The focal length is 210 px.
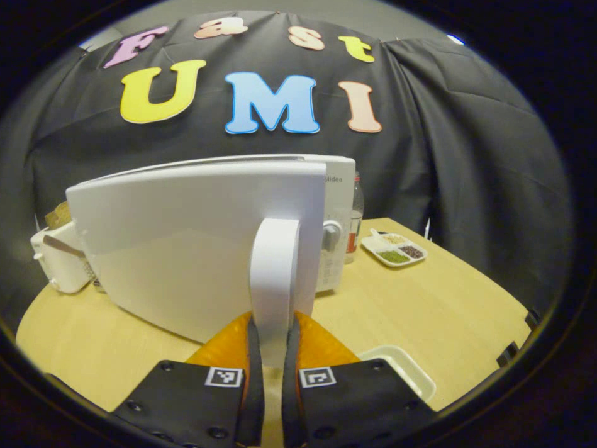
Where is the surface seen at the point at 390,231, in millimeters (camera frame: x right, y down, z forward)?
(312, 26, 629)

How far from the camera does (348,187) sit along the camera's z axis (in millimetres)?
270

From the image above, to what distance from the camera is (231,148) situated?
643 mm

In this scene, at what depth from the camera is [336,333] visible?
0.269 metres

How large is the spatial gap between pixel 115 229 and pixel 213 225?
109 mm

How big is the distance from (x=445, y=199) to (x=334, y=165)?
0.856m

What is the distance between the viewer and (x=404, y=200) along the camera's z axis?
88.3 cm

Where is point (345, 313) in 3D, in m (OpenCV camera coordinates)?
(0.085, 0.175, 0.312)

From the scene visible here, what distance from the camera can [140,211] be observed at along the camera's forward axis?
0.367 ft

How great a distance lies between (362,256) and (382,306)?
18.2 centimetres

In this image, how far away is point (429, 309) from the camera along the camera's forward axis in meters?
0.302

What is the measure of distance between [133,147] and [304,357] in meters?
0.804

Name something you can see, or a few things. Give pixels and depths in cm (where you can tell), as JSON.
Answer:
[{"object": "bottle", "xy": [356, 217]}, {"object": "white microwave", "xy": [334, 185], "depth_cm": 26.4}, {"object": "wooden table", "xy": [436, 305]}, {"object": "white appliance", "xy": [58, 261]}, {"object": "white tray", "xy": [405, 370]}]

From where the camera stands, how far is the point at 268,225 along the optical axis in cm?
10.3

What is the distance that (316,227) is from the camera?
0.112m

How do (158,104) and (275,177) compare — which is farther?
(158,104)

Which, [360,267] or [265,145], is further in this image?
[265,145]

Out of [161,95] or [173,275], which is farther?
[161,95]
